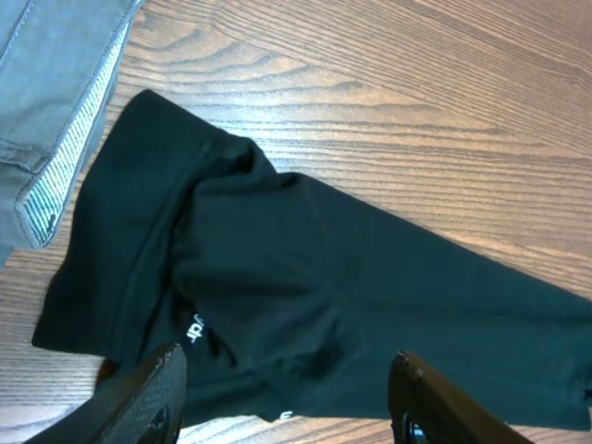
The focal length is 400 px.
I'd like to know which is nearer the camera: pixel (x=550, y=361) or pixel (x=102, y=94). pixel (x=102, y=94)
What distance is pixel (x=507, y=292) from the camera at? approx. 0.443 m
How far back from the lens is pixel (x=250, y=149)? approx. 0.313 m
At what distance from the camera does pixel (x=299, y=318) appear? approx. 0.331 m
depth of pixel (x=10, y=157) approx. 0.184 m
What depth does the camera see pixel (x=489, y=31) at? approx. 0.422 m
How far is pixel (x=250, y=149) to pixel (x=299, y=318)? approx. 0.143 m
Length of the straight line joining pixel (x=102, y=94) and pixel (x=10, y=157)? approx. 0.059 m
